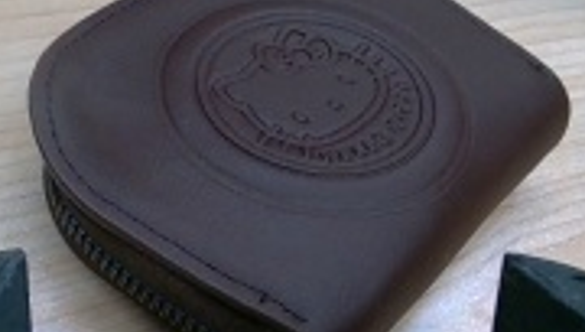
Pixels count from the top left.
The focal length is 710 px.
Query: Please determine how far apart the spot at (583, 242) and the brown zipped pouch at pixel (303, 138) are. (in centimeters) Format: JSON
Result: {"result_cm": 8.1}
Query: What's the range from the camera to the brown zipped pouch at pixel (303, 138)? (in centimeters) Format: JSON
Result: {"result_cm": 13.8}
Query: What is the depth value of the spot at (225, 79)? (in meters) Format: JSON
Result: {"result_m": 0.144}
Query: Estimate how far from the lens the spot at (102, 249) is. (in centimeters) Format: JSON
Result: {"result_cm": 12.5}
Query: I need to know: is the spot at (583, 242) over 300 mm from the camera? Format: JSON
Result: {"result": false}
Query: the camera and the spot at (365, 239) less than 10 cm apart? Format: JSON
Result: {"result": false}
